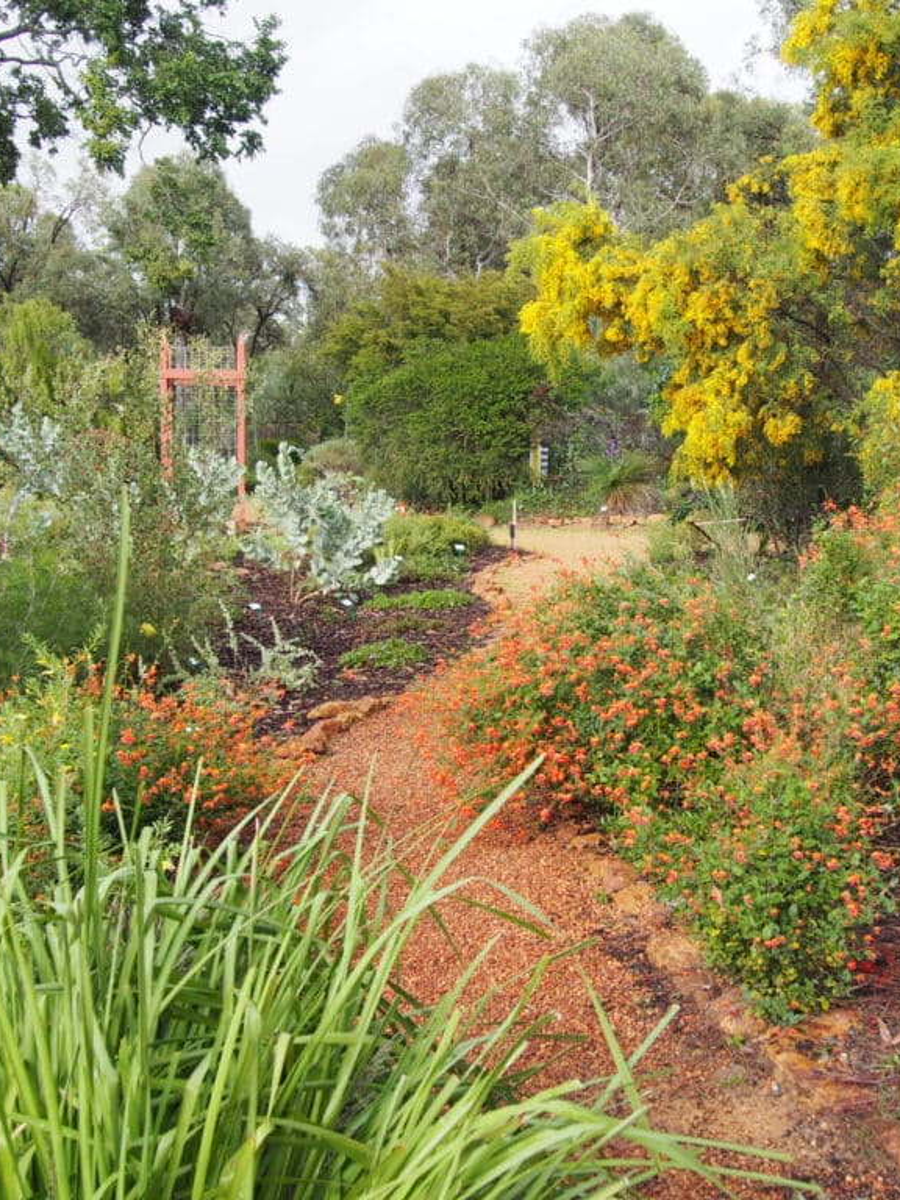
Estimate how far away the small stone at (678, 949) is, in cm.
318.0
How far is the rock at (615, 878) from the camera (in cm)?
372.1
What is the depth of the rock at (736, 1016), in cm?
284.0
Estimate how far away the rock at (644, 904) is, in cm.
350.0
